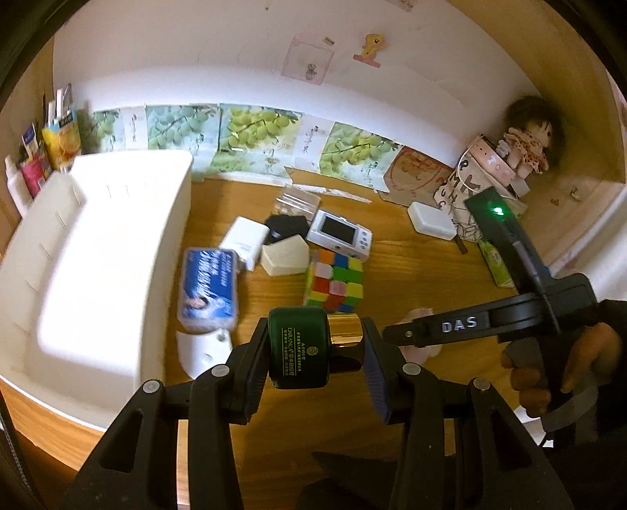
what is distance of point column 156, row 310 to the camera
~176 millimeters
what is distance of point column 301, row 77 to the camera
~317 millimeters
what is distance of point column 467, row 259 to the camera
~459 millimeters
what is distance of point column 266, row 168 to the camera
~414 millimeters
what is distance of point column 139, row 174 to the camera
~257 millimeters
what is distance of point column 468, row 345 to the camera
~325 millimeters
